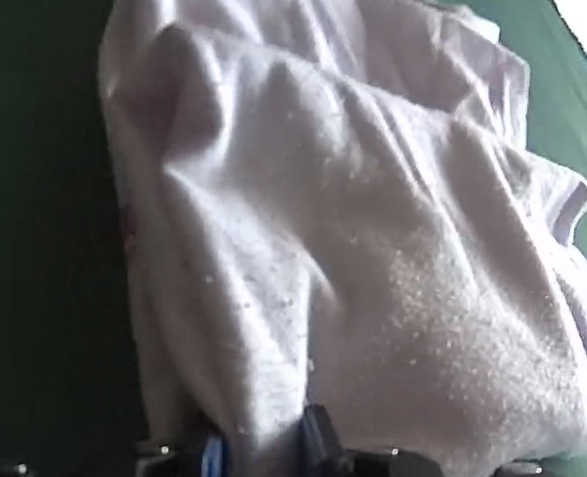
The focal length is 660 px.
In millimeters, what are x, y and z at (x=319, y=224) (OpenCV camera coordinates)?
(8, -4, 193)

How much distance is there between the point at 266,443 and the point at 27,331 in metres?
0.081

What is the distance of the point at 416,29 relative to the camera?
0.302 meters

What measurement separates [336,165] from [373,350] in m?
0.059

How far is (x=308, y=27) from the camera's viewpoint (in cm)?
25.5

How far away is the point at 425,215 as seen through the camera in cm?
20.2

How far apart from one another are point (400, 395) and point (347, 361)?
17 mm

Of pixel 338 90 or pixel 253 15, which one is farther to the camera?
pixel 253 15

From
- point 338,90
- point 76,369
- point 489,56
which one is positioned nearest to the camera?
point 76,369

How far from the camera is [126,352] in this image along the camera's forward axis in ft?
0.613

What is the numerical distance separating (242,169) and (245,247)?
29 mm

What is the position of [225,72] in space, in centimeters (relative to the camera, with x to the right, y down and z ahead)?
(-2.0, -4.8, 18.7)

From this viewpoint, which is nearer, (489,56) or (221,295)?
(221,295)

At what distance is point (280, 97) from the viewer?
0.637 ft

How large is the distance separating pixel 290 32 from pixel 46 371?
0.523ft

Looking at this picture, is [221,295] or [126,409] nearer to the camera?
[221,295]

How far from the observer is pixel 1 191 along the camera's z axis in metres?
0.185

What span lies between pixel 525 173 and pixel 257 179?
0.128 metres

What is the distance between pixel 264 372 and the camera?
0.461 ft

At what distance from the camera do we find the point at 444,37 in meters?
0.308

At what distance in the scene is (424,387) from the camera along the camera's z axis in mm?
172

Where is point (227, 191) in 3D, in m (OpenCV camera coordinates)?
(-0.018, -0.013, 0.175)

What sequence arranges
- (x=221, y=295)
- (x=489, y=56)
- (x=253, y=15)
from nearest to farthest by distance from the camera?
(x=221, y=295) < (x=253, y=15) < (x=489, y=56)
